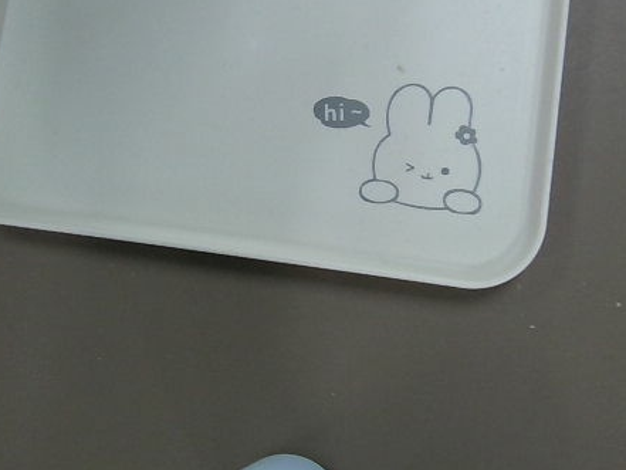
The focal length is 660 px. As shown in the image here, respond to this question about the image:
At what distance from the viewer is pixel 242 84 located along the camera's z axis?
1.104 ft

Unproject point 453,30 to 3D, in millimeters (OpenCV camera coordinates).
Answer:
(71, -103, 328)

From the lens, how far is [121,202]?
33.8cm

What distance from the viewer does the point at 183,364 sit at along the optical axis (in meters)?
0.329

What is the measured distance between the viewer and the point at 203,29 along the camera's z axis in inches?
13.42

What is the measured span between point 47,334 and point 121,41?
0.156 m

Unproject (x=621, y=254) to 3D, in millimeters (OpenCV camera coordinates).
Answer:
(147, 9, 312)

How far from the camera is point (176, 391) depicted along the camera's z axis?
1.076 ft

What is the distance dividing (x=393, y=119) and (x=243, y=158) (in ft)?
0.257

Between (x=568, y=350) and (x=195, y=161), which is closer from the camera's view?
(x=568, y=350)

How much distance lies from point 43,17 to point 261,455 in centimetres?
25.4

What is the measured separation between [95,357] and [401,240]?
0.164m

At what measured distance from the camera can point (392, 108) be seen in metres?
0.328

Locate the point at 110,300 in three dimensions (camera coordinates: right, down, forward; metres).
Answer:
(-0.103, 0.033, 0.335)

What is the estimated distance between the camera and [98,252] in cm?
33.8

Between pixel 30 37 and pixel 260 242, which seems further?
pixel 30 37

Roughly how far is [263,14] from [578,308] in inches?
8.46

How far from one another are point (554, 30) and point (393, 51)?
0.080m

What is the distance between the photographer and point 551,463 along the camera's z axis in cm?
30.8

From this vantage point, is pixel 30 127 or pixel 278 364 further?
pixel 30 127

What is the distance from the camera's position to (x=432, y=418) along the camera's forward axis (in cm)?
31.5
